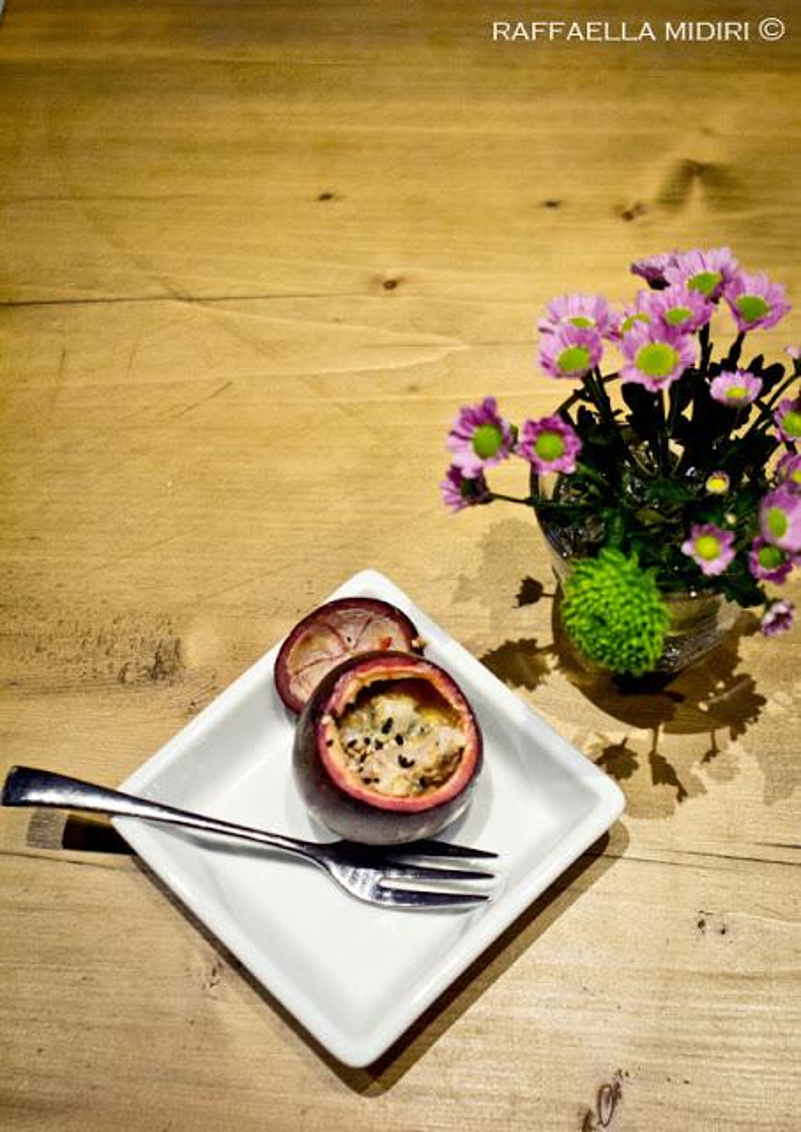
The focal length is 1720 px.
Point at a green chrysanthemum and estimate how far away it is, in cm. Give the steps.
Pixel: (616, 612)
Endpoints: (589, 559), (642, 673)
Apparent size = √((642 - 589)² + (673 - 559)²) = 126 px
Actual size ≈ 3.9 cm
Distance from the camera = focal length · actual size / apparent size = 1720 · 3.9 / 126 = 53.2 cm
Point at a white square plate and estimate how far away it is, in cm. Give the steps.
Pixel: (306, 906)
Endpoints: (161, 878), (621, 810)
Apparent size = √((621 - 161)² + (878 - 810)²) = 465 px
Actual size ≈ 16.3 cm
Distance from the camera = focal length · actual size / apparent size = 1720 · 16.3 / 465 = 60.3 cm
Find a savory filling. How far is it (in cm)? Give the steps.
Pixel: (400, 738)
Endpoints: (338, 724), (462, 750)
Apparent size = √((462 - 338)² + (750 - 724)²) = 127 px
Actual size ≈ 4.3 cm
Distance from the camera = focal length · actual size / apparent size = 1720 · 4.3 / 127 = 58.2 cm
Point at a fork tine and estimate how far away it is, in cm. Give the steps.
Pixel: (425, 897)
Endpoints: (370, 895), (487, 899)
Apparent size = √((487 - 370)² + (899 - 895)²) = 117 px
Actual size ≈ 4.0 cm
Distance from the camera = focal length · actual size / apparent size = 1720 · 4.0 / 117 = 58.8 cm
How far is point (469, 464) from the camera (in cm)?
53.6
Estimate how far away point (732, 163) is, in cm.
78.4
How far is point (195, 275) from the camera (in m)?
0.77
